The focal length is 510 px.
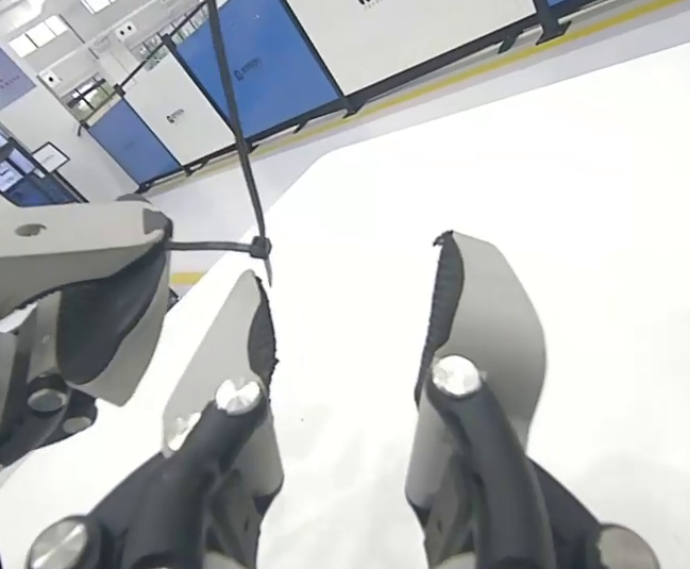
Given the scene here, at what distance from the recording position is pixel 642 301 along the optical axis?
8.97 inches

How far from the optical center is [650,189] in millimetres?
277

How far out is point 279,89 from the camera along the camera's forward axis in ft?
10.924

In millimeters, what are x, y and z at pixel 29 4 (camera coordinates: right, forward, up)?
(-3306, 5060, 2969)

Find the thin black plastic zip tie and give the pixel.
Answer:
(220, 33)

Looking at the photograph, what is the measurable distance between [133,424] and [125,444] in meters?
0.022

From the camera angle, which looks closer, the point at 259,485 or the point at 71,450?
the point at 259,485

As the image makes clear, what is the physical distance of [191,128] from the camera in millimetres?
4064

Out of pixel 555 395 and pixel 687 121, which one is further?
pixel 687 121

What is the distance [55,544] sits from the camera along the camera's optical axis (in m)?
0.067

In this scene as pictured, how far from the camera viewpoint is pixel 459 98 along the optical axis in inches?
86.05

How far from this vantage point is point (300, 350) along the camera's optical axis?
36.6 cm

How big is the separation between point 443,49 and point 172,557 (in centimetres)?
279.4

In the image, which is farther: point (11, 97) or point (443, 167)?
point (11, 97)

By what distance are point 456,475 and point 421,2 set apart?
2734 millimetres

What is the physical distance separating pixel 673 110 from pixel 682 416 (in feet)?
0.770

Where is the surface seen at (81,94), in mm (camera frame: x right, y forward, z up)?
(-2721, 5018, 2008)

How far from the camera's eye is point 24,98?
13.056 feet
